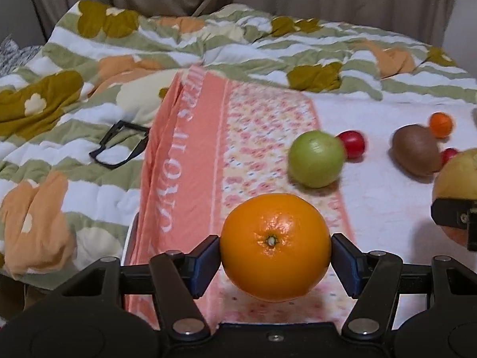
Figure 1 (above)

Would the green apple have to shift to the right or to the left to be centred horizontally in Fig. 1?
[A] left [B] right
[A] left
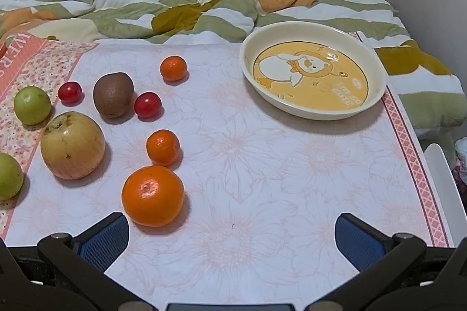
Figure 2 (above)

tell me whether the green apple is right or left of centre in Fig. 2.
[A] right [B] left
[B] left
